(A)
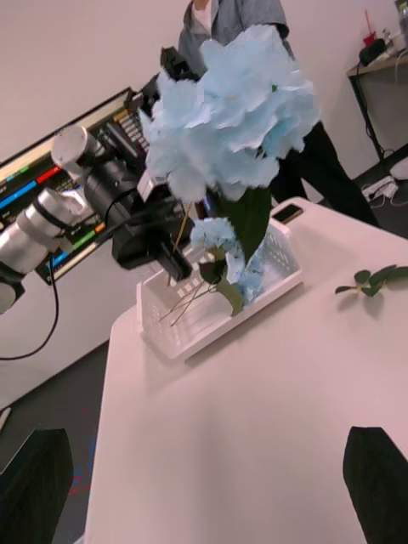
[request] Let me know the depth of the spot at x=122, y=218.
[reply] 0.42 m.
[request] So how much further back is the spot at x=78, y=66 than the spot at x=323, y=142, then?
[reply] 0.56 m.
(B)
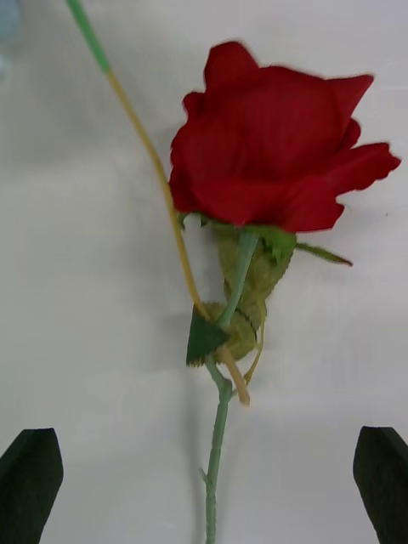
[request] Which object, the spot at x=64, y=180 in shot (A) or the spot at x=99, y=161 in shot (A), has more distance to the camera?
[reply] The spot at x=64, y=180 in shot (A).
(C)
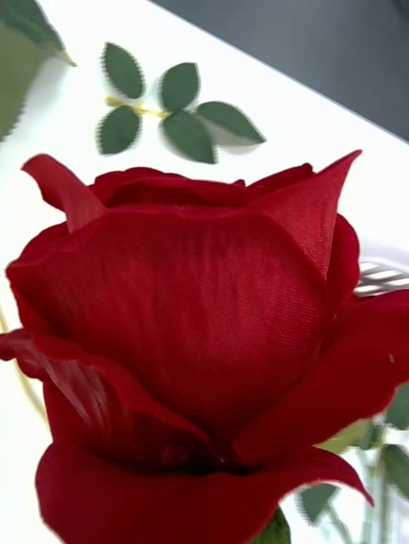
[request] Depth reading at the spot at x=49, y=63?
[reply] 0.26 m.
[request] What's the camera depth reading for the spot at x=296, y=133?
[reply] 0.34 m.
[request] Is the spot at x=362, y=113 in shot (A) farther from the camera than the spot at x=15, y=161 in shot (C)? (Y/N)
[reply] Y.
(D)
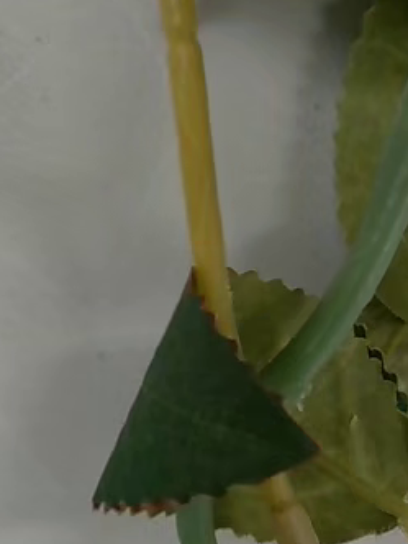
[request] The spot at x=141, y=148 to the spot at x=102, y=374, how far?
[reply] 0.03 m.
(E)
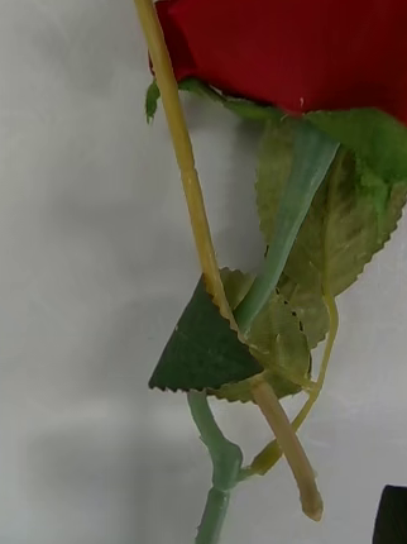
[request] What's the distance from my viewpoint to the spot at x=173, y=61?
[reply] 0.10 m.
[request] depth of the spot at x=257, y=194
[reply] 0.12 m.
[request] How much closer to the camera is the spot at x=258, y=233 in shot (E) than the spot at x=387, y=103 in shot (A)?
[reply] 2.15 m.
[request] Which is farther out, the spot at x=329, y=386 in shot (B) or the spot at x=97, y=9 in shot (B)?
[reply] The spot at x=329, y=386 in shot (B).
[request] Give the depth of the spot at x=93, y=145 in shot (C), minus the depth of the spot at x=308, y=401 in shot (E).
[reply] 0.12 m.
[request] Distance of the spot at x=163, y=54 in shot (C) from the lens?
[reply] 0.30 m.
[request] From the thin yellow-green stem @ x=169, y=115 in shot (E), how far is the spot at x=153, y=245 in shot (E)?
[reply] 0.03 m.
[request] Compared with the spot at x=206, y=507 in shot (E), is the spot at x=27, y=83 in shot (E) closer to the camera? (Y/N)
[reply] Y.
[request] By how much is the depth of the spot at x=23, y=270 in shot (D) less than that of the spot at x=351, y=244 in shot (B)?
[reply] 0.09 m.
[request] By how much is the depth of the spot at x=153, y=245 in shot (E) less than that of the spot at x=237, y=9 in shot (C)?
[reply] 0.21 m.
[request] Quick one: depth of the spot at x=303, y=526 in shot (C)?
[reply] 0.29 m.
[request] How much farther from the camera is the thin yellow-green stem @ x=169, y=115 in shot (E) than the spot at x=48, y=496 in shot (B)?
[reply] 0.02 m.
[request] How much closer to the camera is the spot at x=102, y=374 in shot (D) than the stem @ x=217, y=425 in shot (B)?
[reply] 0.09 m.
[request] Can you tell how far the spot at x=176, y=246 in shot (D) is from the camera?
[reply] 0.09 m.
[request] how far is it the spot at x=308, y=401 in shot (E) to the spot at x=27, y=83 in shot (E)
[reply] 0.11 m.
